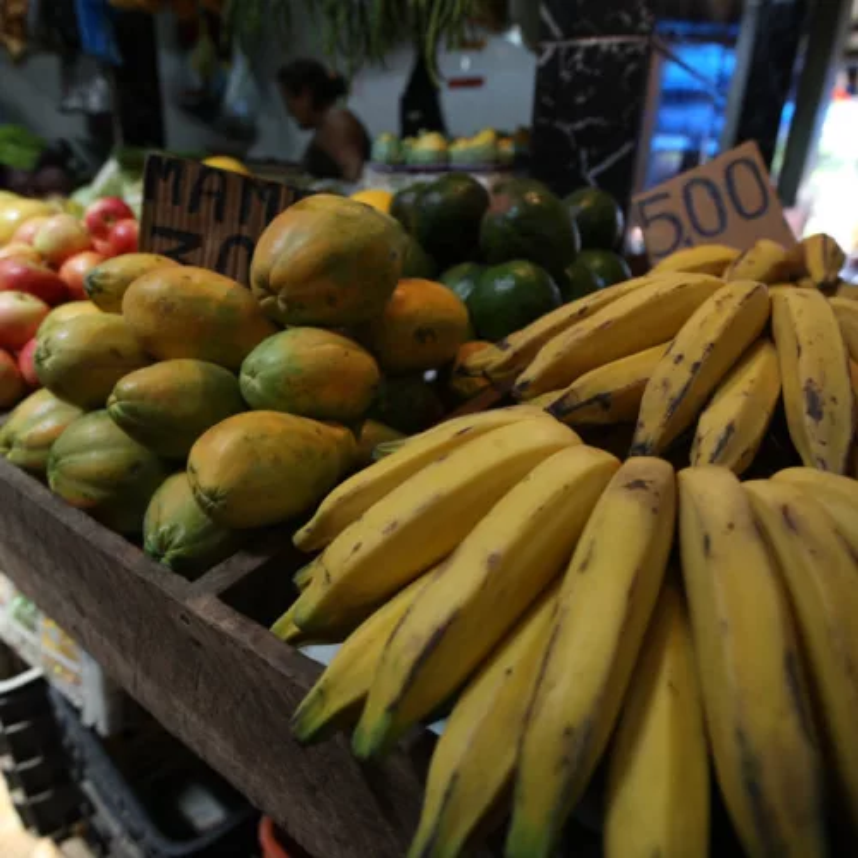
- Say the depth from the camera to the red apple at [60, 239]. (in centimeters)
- 139.8 centimeters
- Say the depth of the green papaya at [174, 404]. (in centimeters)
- 90.0 centimeters
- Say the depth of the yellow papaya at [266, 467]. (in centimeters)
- 85.2 centimeters
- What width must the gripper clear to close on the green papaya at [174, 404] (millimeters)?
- 92 millimeters
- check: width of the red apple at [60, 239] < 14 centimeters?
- yes
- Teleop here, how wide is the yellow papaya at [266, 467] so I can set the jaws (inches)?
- 3.9 inches
